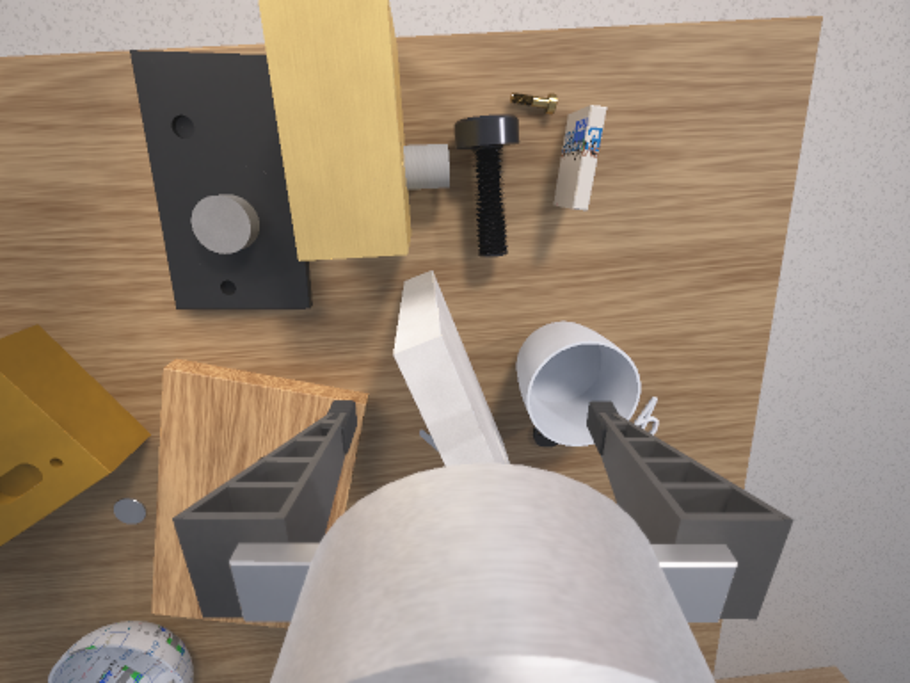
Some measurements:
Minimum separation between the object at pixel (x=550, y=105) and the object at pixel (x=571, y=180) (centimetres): 1.1 cm
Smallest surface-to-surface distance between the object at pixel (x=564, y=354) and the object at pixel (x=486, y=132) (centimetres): 6.1 cm
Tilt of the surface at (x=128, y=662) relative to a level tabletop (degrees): 1 deg
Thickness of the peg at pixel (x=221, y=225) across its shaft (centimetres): 3.4 cm
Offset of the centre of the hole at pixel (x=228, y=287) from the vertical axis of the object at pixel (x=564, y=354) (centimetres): 23.4 cm
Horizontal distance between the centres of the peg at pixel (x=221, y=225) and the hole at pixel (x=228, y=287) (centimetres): 4.2 cm
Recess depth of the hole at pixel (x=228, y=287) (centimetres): 0.7 cm
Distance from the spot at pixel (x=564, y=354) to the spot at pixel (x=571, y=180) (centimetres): 12.5 cm
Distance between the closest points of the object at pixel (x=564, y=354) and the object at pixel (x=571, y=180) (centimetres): 7.5 cm
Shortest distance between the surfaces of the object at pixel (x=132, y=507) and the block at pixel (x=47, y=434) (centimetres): 2.7 cm
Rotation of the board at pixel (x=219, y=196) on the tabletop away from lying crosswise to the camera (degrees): 89 deg
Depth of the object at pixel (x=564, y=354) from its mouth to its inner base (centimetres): 5.3 cm
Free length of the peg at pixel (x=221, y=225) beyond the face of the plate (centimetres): 1.7 cm
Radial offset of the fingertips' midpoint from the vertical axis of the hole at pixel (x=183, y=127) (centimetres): 18.9 cm
